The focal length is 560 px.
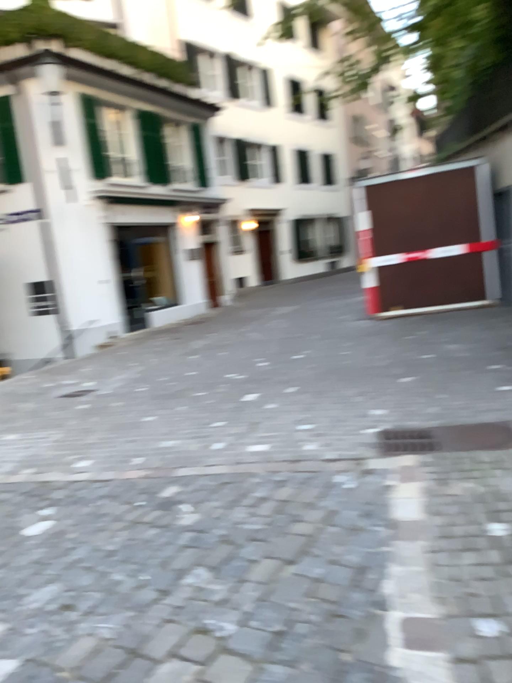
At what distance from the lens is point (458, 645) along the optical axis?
1.93 metres

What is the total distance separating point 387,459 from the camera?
3678 millimetres

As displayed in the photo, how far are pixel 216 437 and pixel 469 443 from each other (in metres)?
1.92

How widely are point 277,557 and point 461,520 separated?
93cm

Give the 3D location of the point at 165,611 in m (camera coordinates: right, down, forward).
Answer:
(-0.37, 1.13, 2.30)

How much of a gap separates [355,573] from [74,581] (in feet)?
4.24

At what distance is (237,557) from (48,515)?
143 centimetres

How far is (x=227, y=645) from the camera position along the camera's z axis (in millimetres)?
2059

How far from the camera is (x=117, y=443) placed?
4699mm

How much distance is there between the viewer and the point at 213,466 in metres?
3.93

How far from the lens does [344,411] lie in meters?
4.77

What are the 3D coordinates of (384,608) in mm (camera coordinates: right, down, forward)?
(498, 1057, 2170)

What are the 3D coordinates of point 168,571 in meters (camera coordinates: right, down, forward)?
(-0.40, 1.10, 2.61)

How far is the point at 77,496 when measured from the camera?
3.69 m

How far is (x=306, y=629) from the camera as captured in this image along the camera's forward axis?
2.10 m

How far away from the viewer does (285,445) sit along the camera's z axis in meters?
4.17
